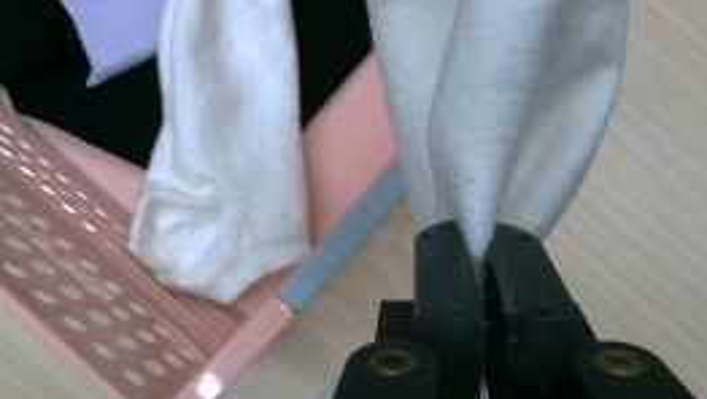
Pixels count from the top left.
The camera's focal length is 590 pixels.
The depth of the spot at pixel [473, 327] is 3.0 inches.
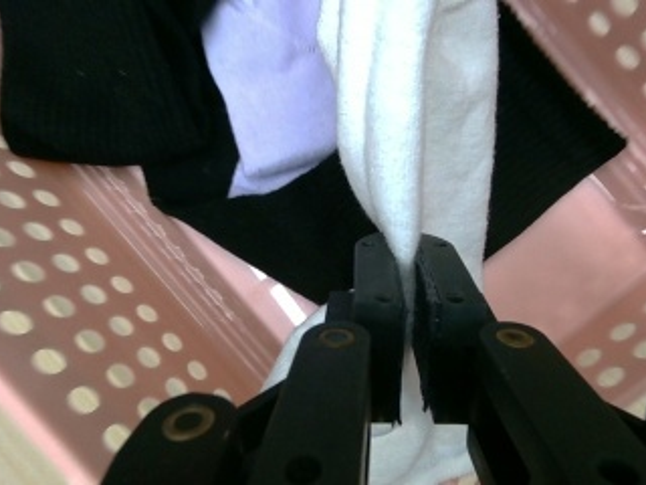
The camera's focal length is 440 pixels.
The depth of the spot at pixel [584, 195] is 6.4 inches.
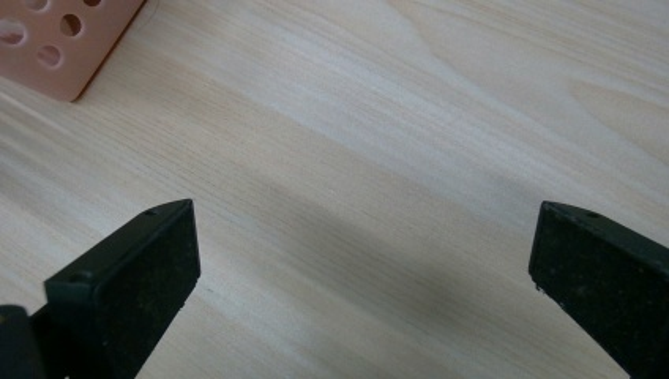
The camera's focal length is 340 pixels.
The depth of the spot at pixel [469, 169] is 5.3 inches.
